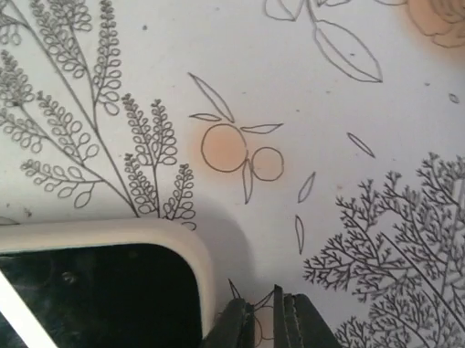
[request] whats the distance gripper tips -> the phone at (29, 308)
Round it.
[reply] That's about 5cm.
